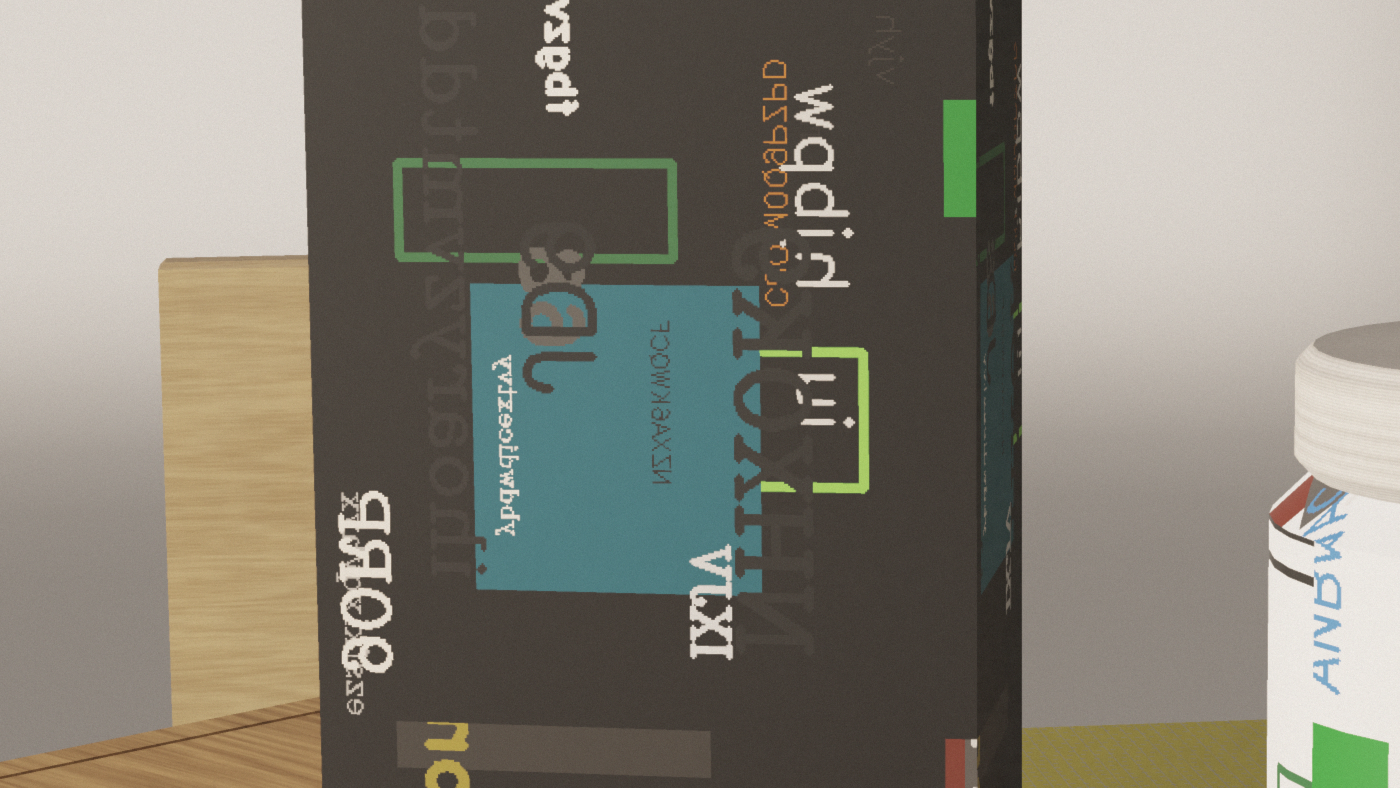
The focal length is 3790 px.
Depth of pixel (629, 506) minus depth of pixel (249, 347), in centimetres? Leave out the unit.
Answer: -166.2
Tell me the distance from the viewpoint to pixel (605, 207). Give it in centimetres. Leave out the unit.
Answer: 57.5
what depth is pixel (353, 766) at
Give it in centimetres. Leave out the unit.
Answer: 59.5
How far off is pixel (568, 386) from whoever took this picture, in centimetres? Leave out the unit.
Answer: 58.0
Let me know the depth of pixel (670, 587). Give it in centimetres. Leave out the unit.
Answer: 58.1
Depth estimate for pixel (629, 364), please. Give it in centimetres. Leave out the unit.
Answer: 57.8
